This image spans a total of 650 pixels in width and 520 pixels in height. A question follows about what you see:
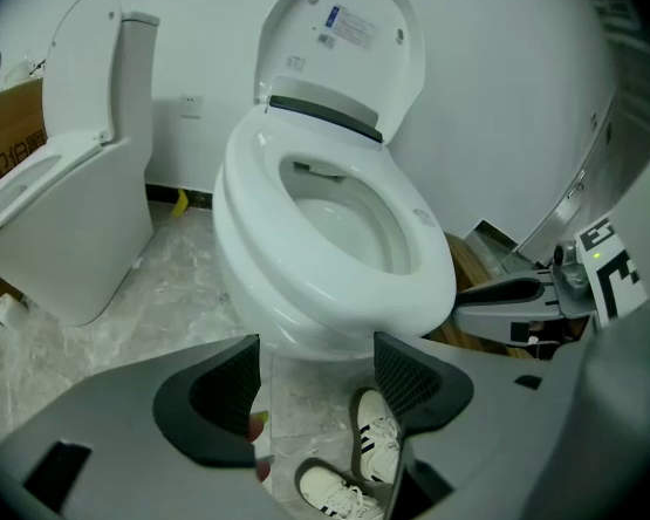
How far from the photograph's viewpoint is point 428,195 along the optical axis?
2.536 ft

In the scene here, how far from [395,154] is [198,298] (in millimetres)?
879

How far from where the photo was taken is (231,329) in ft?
1.47

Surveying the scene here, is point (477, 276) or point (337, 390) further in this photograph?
point (477, 276)

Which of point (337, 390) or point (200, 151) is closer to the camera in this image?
point (337, 390)

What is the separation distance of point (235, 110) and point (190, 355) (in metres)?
0.71

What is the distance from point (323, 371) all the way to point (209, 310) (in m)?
0.38

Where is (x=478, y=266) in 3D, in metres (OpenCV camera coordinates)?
(0.915, 0.053, 0.876)

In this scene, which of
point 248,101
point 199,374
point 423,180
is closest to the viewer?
point 199,374

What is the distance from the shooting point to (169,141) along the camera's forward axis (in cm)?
45.1

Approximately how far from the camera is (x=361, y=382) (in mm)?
472

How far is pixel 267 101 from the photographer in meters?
0.29

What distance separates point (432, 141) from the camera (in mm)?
576

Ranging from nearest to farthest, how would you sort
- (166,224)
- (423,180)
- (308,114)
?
1. (308,114)
2. (166,224)
3. (423,180)

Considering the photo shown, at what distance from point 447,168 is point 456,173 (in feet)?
0.23

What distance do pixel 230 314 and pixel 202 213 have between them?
50.8 cm

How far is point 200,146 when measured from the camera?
0.50 m

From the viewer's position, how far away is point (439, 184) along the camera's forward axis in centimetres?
73.2

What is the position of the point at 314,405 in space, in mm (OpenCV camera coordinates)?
(-23, 386, 396)

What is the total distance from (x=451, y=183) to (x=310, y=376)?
100.6 cm

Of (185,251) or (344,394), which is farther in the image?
(185,251)

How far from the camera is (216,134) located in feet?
1.58

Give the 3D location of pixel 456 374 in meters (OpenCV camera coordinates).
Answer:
(0.043, 0.038, 0.046)
